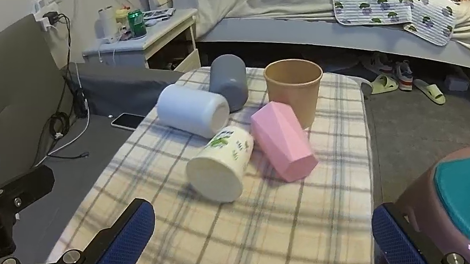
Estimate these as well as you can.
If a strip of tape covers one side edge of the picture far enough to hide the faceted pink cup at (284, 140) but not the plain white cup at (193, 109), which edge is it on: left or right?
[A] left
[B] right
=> B
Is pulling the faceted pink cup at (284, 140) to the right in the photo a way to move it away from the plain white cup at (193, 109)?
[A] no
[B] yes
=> B
